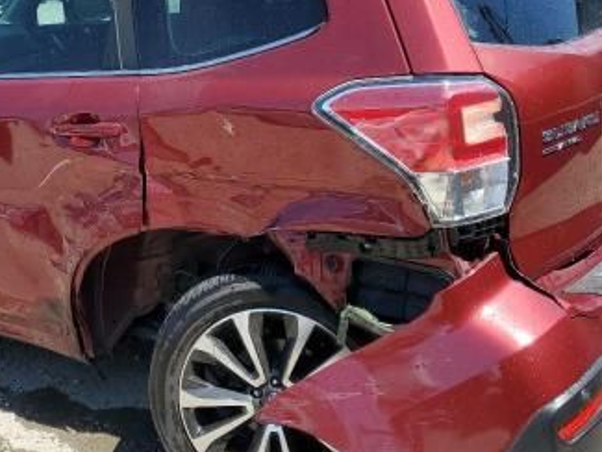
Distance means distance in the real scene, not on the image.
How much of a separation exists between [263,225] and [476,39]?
2.32 feet

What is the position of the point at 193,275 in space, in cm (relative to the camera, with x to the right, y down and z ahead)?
(-34, 15, 297)

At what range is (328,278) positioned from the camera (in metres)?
2.49

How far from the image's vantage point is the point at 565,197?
8.27ft

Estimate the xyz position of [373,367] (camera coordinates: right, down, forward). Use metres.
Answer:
(0.17, 0.34, 2.36)

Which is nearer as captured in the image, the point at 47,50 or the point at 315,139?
the point at 315,139

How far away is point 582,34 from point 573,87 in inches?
10.1

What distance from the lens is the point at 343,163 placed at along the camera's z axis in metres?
2.33

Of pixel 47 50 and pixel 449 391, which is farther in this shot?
pixel 47 50

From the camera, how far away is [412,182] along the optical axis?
2.25 metres

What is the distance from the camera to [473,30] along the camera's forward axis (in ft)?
7.69

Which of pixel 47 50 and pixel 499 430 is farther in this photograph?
pixel 47 50

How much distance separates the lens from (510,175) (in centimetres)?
231

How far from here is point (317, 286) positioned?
2.51 meters

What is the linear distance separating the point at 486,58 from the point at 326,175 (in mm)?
466

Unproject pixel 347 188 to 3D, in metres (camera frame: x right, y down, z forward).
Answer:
(0.11, -0.09, 2.34)

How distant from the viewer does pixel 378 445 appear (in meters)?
2.38

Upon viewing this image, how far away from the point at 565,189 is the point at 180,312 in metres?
1.10

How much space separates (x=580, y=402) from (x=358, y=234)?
0.64 meters

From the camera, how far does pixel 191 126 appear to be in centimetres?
253

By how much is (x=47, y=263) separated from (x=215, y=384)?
66cm
